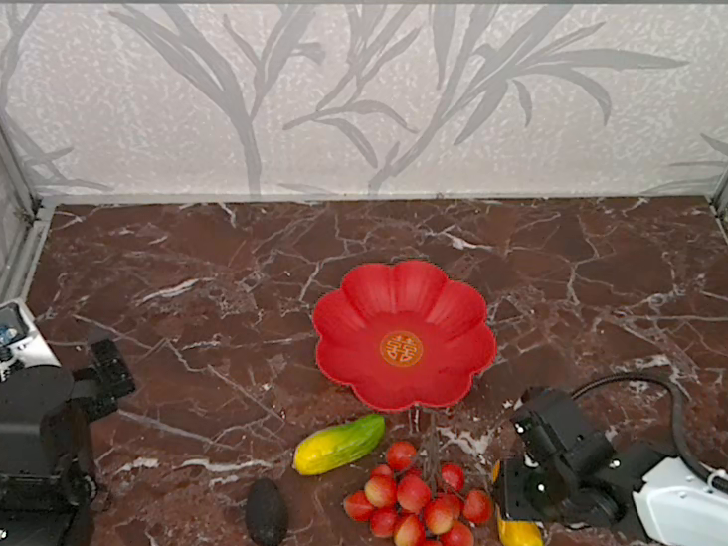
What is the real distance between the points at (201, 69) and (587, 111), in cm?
60.1
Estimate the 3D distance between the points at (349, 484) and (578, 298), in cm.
46.0
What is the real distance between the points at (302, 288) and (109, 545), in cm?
44.3
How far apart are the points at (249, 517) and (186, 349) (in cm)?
28.4
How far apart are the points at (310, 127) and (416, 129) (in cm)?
16.9
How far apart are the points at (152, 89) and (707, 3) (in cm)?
80.5
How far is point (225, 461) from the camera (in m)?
0.944
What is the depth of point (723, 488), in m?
0.568
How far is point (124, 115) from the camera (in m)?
1.150
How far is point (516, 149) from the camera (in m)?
1.211
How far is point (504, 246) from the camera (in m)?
1.174
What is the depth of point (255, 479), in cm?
92.0
